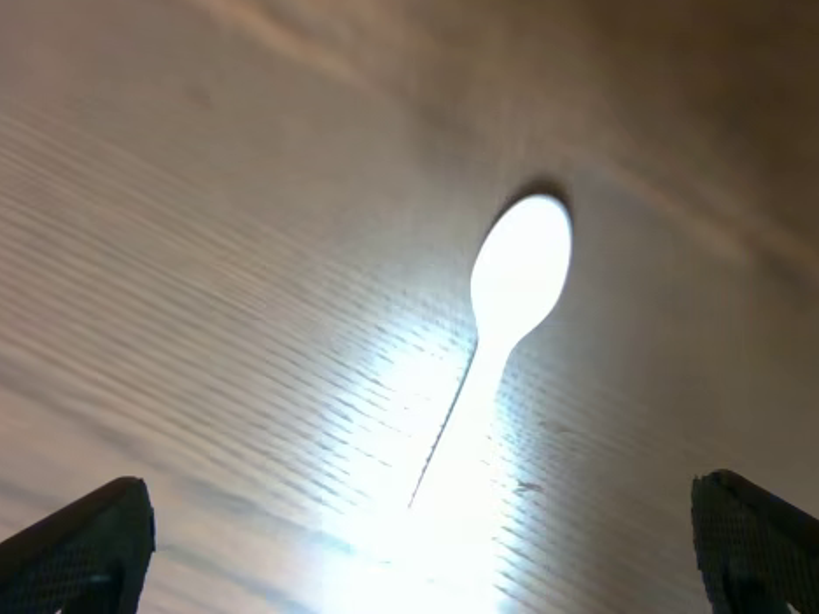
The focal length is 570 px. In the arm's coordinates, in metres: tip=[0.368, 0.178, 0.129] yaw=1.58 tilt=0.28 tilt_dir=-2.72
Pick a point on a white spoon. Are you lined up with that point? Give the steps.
White spoon: pixel (522, 265)
Where the gripper would land: (474, 317)
Gap right in the image ~ 0.018 m
Gap up in the image ~ 0.022 m
Image right, in the arm's axes = (cos(yaw), sin(yaw)) = (cos(1.58), sin(1.58)) = (-0.009, 1.000)
Image up, in the arm's axes = (-sin(yaw), cos(yaw)) = (-1.000, -0.009)
Move = gap right * image right + gap up * image up = 0.018 * (-0.009, 1.000) + 0.022 * (-1.000, -0.009) = (-0.022, 0.018) m
Target = tip + move = (0.368, 0.178) + (-0.022, 0.018) = (0.346, 0.196) m
Length of the move = sqrt((-0.022)**2 + 0.018**2) = 0.028 m
Lined up (within 0.02 m)? 0.028 >= 0.02, so no
